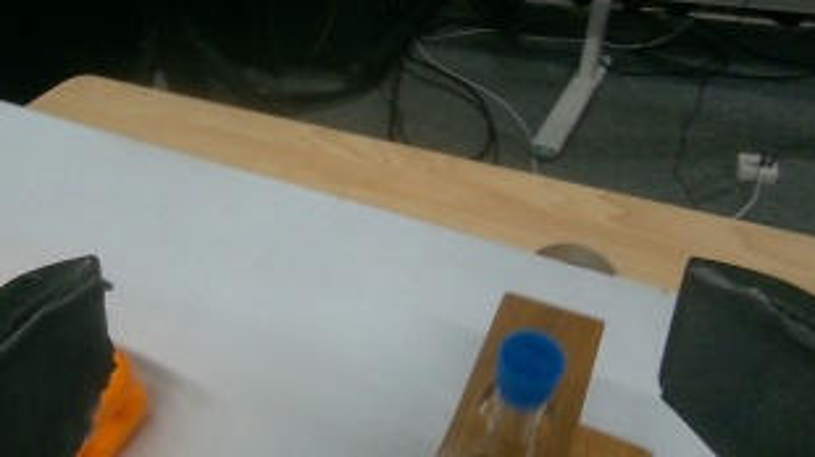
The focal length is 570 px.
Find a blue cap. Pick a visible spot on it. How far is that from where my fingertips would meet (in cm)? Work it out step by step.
Where the fingertips would meet: pixel (370, 279), depth: about 11.2 cm
Blue cap: pixel (532, 358), depth: about 14.4 cm
Ahead = object depth - fingertip depth = 14.4 - 11.2 = 3.2 cm
Right of the fingertips: about 4.3 cm
Down from the fingertips: about 2.2 cm
Straight-line distance = sqrt(ahead^2 + right^2 + down^2) = sqrt(3.2^2 + 4.3^2 + 2.2^2) = 5.8 cm
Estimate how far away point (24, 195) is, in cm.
44.3
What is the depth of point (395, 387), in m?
0.284
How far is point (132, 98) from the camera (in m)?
0.578
